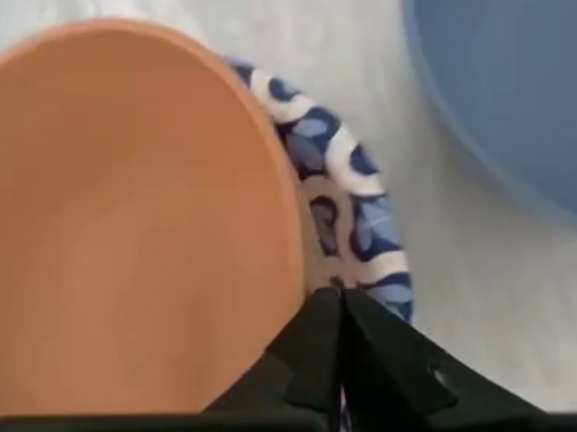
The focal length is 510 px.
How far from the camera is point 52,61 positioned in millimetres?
147

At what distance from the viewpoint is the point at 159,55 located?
13.9cm

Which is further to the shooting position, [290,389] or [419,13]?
[419,13]

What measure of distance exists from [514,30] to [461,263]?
0.09 m

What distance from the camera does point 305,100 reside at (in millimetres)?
165

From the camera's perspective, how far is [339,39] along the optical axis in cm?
22.2

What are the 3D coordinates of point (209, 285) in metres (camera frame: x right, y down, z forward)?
(-0.026, 0.023, 0.168)

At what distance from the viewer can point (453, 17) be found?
18.8 cm

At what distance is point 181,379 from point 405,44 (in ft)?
0.53

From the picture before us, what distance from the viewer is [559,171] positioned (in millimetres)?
186

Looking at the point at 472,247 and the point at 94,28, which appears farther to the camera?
the point at 472,247

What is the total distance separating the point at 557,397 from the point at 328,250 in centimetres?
10.3

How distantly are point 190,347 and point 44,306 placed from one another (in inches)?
2.11

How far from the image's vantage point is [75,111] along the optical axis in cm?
15.9

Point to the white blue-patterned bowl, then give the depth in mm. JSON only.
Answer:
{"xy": [367, 232], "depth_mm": 157}

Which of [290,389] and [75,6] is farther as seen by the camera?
[75,6]

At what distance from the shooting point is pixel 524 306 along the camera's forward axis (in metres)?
0.19

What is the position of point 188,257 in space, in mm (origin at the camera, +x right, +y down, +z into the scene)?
(-34, 14, 172)
